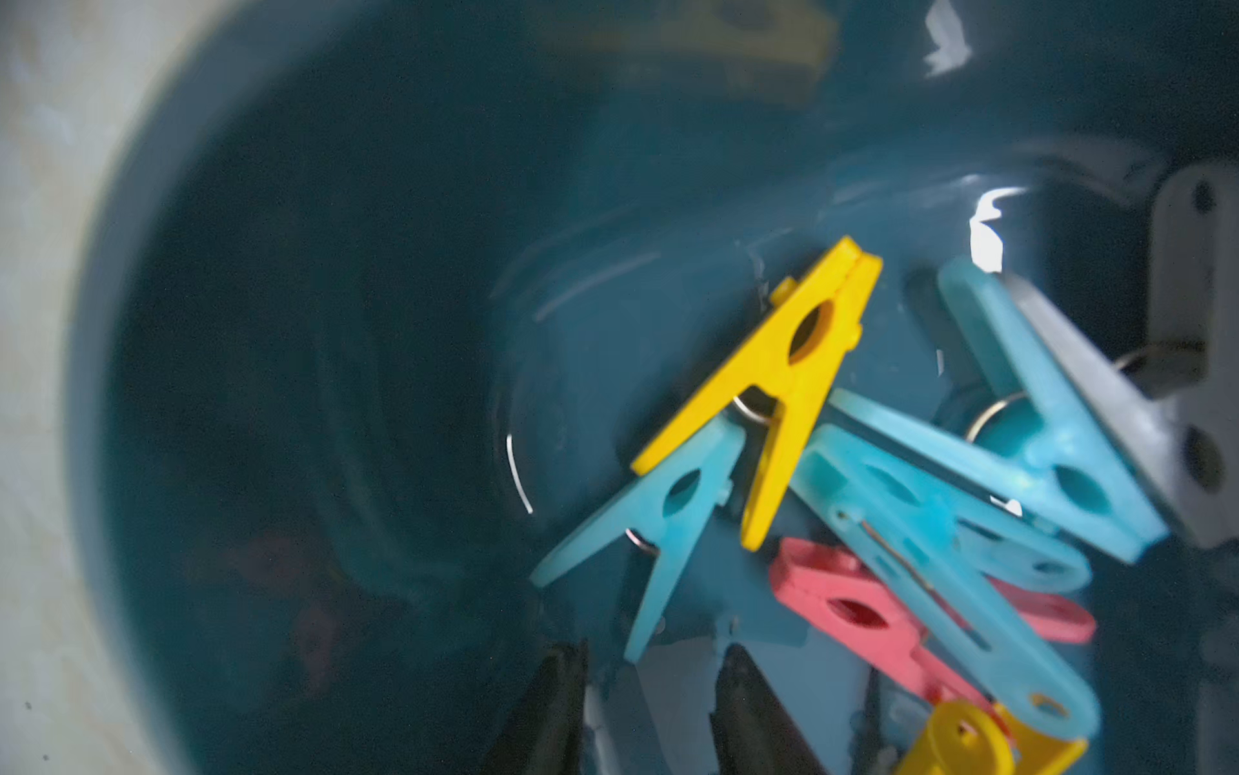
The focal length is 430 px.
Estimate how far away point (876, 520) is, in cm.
7.8
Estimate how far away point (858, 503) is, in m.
0.078
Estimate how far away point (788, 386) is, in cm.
7.7
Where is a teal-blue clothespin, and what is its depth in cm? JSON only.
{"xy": [660, 507], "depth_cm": 8.9}
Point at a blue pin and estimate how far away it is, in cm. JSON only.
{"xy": [901, 518], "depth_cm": 7.7}
